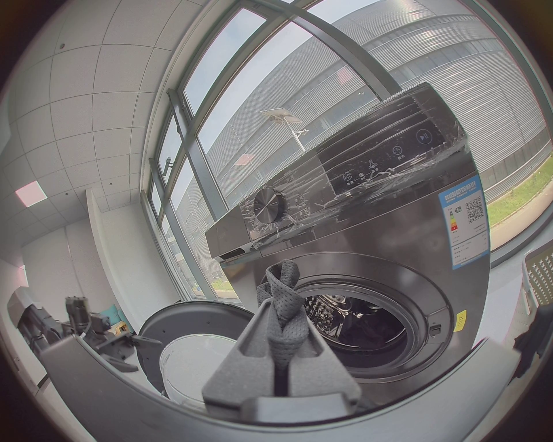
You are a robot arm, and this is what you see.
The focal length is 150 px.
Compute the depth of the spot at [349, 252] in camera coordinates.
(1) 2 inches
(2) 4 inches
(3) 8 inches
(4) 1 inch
3
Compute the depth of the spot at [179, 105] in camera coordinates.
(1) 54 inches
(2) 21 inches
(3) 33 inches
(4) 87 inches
1
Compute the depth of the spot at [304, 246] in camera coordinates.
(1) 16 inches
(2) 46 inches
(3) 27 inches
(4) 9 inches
4
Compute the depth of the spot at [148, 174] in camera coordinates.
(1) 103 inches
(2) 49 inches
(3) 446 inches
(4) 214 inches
1
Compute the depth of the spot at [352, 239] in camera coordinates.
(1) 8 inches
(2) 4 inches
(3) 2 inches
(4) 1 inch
1
